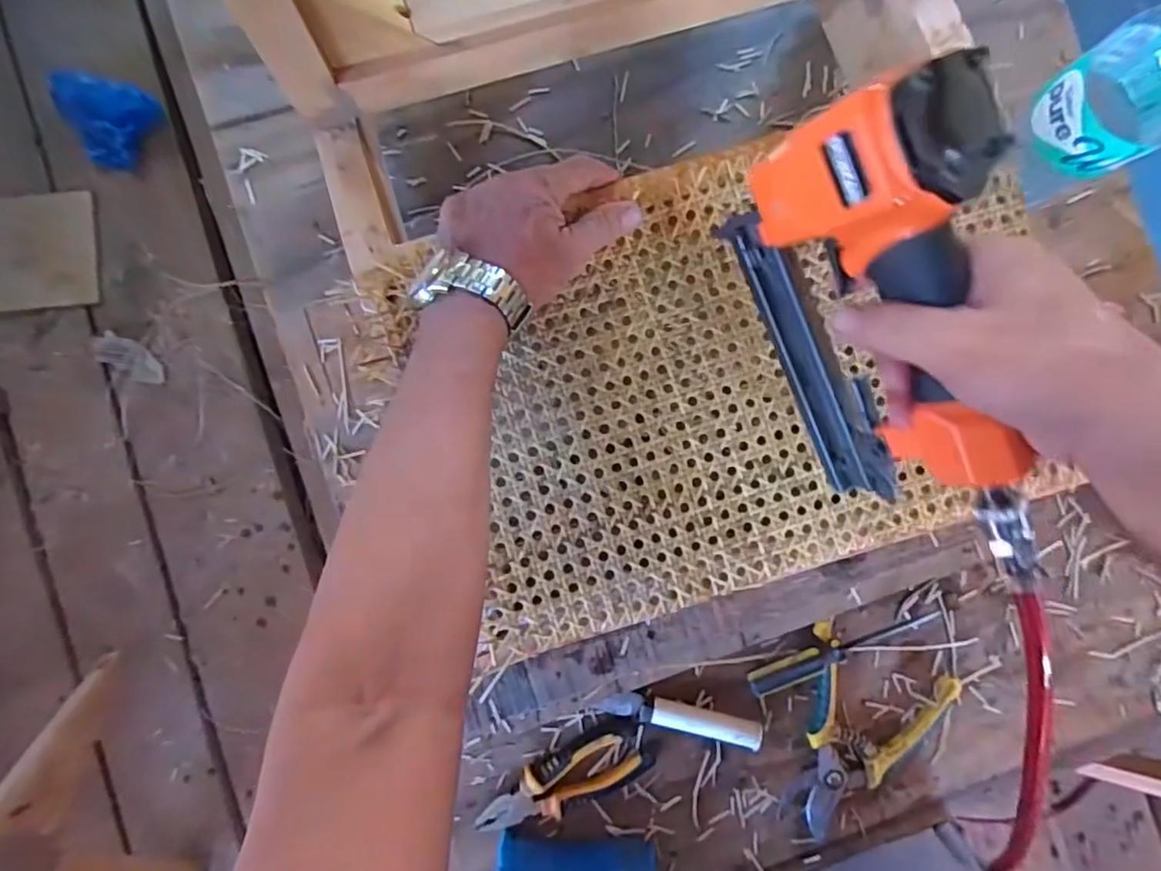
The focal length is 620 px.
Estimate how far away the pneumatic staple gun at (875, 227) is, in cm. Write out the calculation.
Opposite edges: (890, 79), (890, 499)
True size across the line of sight ≈ 21.7 cm
Apparent size = 499 − 79 = 420 px
Distance = focal length × true size ÷ apparent size = 620 × 21.7 ÷ 420 = 32.0 cm
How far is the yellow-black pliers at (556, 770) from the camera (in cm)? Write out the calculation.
Opposite edges: (475, 828), (642, 732)
True size across the line of sight ≈ 16.7 cm
Apparent size = √((642 − 475)² + (828 − 732)²) = 193 px
Distance = focal length × true size ÷ apparent size = 620 × 16.7 ÷ 193 = 53.6 cm
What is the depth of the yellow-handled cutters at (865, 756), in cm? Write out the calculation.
Opposite edges: (957, 677), (812, 839)
True size across the line of sight ≈ 19.3 cm
Apparent size = √((957 − 812)² + (839 − 677)²) = 217 px
Distance = focal length × true size ÷ apparent size = 620 × 19.3 ÷ 217 = 55.1 cm
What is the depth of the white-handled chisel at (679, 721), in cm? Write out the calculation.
Opposite edges: (604, 699), (762, 740)
True size across the line of sight ≈ 14.1 cm
Apparent size = √((762 − 604)² + (740 − 699)²) = 163 px
Distance = focal length × true size ÷ apparent size = 620 × 14.1 ÷ 163 = 53.6 cm
